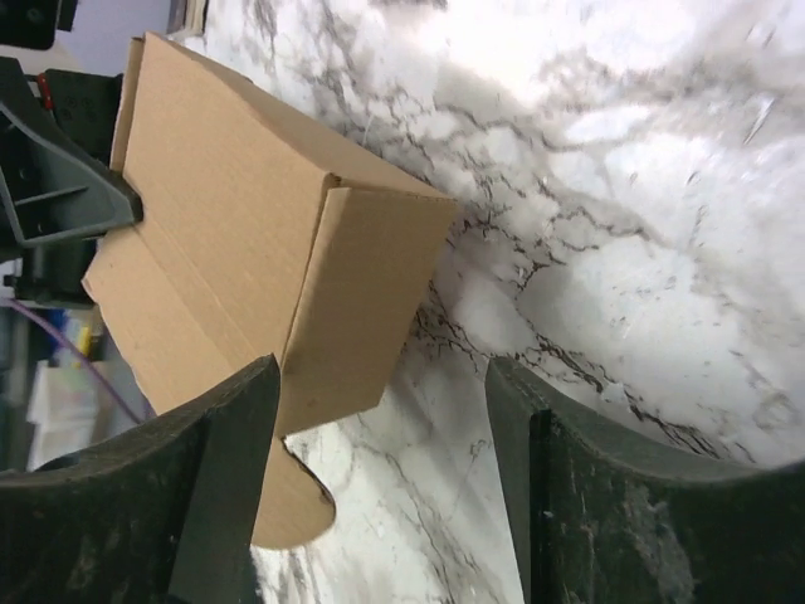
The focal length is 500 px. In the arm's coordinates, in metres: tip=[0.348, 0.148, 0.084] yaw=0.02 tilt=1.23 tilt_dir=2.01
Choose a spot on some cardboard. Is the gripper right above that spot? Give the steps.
Cardboard: pixel (283, 242)
Where the gripper would land: (511, 367)
Error right in the image ≈ -0.022 m
Error up in the image ≈ 0.039 m
Image right, in the arm's axes = (cos(yaw), sin(yaw)) = (cos(0.02), sin(0.02)) = (1.000, 0.020)
Image up, in the arm's axes = (-sin(yaw), cos(yaw)) = (-0.020, 1.000)
Move = error right × image right + error up × image up = -0.022 × (1.000, 0.020) + 0.039 × (-0.020, 1.000) = (-0.023, 0.039) m
New position = tip + move = (0.348, 0.148) + (-0.023, 0.039) = (0.325, 0.187) m
Distance to move = √((-0.023)² + 0.039²) = 0.045 m
Lined up (within 0.02 m)? 0.045 ≥ 0.02, so no
